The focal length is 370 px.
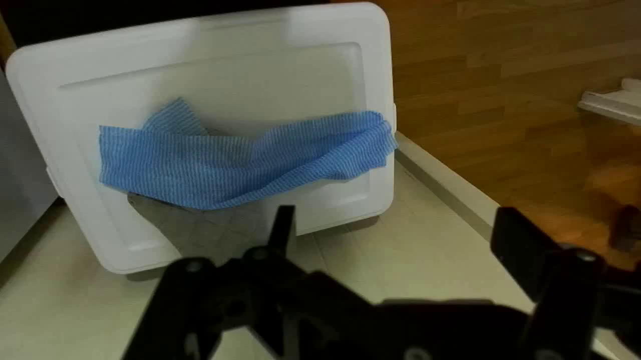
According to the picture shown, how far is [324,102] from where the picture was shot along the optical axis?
0.638 m

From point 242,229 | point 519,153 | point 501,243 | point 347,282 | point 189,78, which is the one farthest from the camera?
point 519,153

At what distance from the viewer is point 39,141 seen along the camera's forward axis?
56.7 centimetres

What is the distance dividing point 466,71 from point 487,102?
6.92 inches

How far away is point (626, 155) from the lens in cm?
178.7

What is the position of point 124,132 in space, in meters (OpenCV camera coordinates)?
(-0.315, -0.078, 0.585)

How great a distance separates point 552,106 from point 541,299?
1.772 m

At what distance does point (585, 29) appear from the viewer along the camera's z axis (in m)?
1.426

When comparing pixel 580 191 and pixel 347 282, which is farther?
pixel 580 191

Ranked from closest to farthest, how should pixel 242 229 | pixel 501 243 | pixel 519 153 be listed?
pixel 501 243, pixel 242 229, pixel 519 153

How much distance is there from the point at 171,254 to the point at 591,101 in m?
1.737

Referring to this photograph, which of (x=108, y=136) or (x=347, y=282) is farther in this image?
(x=347, y=282)

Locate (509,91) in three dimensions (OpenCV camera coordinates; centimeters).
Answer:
(75.3, -36.3, 147.8)

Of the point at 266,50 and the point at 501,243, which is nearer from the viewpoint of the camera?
the point at 501,243

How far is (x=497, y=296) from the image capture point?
66.8cm

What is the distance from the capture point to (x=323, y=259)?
807 mm

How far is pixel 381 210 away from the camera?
75.5 centimetres

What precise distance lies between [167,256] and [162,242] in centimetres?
3.3

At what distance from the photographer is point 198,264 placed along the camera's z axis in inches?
4.19

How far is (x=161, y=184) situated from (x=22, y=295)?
0.531 m

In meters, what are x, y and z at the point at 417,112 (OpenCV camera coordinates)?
(0.370, -0.267, 1.429)

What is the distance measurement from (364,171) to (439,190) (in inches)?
15.17

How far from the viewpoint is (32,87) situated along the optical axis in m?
0.535
